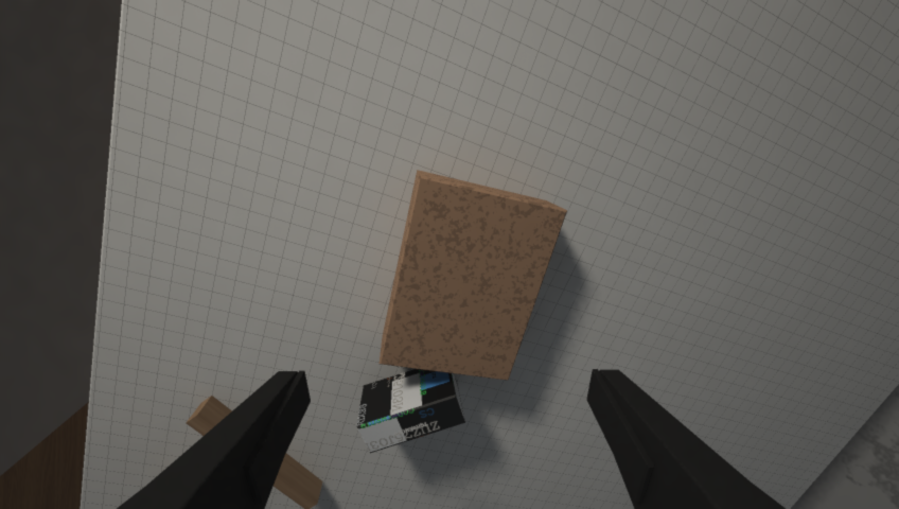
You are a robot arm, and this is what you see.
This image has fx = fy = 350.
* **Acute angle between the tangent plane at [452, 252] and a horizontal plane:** 0°
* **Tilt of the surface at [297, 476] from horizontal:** 90°
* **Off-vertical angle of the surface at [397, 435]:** 90°
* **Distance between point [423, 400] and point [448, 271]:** 7.0 centimeters
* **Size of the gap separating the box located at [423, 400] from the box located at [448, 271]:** 0.8 centimeters
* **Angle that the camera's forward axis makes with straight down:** 20°
